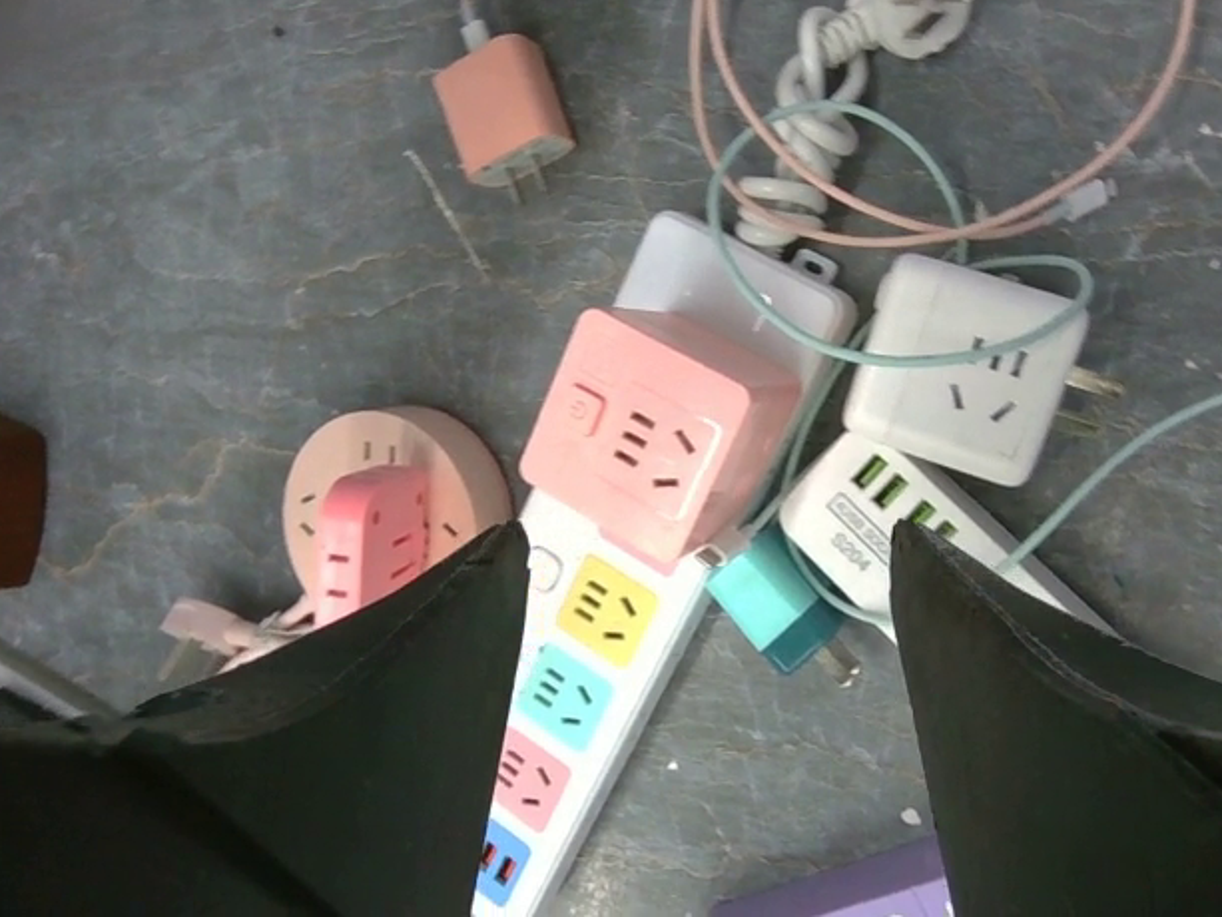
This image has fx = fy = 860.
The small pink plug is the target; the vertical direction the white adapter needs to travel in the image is up.
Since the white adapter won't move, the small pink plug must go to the right in the image to meet it.
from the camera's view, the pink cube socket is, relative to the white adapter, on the left.
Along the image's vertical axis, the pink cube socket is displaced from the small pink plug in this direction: down.
